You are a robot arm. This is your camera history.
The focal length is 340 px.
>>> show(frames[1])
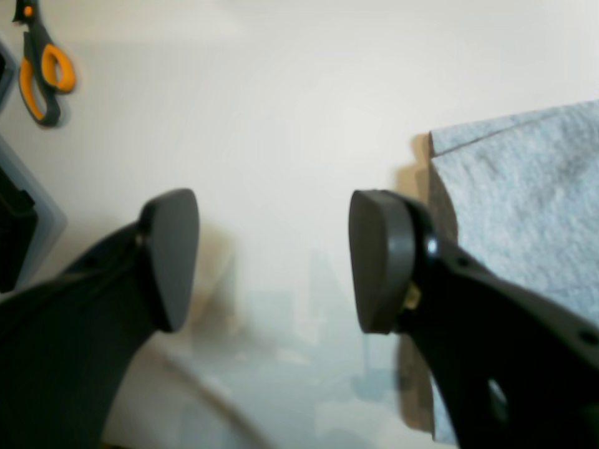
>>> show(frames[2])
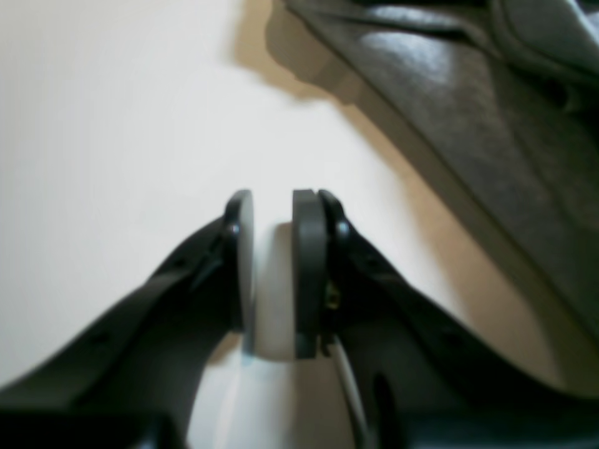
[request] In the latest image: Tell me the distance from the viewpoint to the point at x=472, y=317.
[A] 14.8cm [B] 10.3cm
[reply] [B]
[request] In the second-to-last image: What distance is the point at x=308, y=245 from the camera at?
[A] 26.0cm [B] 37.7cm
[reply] [A]
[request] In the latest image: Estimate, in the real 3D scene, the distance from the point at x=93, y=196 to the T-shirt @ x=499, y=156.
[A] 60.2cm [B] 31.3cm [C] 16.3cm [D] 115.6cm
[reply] [C]
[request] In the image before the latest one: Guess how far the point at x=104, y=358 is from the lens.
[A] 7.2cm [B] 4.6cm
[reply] [A]
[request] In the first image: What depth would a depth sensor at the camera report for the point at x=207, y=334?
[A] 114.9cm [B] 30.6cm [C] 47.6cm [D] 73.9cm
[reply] [B]
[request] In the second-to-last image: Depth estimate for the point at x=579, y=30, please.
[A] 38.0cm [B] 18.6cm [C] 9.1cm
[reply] [B]
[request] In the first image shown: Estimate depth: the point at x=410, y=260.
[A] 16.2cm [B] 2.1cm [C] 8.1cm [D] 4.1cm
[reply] [C]
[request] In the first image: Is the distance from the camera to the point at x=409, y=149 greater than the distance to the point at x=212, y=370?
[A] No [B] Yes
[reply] [A]
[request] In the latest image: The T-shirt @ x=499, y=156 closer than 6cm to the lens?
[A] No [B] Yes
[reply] [A]
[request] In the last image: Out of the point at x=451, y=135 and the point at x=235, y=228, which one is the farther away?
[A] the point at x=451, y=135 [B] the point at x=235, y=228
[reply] [A]
